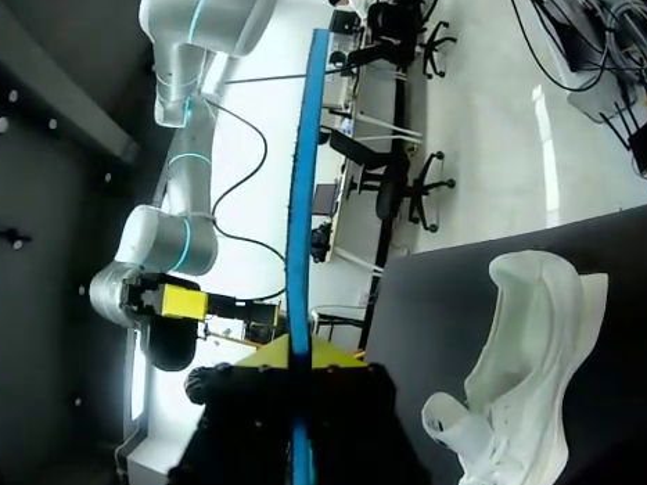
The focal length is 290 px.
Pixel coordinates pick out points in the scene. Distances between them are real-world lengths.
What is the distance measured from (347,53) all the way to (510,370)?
288.4cm

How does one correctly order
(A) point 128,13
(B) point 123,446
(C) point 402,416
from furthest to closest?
(B) point 123,446, (A) point 128,13, (C) point 402,416

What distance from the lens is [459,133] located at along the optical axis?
2.006 meters

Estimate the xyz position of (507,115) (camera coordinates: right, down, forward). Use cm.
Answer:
(111.9, -73.2, 136.8)

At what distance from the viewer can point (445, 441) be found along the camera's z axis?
156mm

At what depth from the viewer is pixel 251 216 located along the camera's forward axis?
3309 millimetres

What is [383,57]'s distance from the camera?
2425 mm

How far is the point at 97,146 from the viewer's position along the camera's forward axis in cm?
216.3

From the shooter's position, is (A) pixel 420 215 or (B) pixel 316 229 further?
(B) pixel 316 229

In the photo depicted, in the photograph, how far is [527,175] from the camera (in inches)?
47.03

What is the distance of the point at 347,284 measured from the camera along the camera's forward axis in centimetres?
332.3

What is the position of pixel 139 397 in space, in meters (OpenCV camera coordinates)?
(-2.304, 2.034, 2.817)

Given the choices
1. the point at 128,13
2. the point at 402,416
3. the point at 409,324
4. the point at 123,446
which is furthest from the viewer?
the point at 123,446

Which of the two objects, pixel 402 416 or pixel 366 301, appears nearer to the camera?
pixel 402 416

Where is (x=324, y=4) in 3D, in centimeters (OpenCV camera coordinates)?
(13.5, -393.4, 367.9)

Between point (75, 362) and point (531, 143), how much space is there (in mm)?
4747

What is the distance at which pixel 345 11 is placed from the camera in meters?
3.515

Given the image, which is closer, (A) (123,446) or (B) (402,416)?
(B) (402,416)

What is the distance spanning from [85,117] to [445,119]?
10.594 feet

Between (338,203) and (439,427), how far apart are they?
2757mm

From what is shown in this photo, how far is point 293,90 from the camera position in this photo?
3493mm

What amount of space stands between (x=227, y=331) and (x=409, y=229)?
2018 millimetres

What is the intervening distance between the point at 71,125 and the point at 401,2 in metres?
4.022
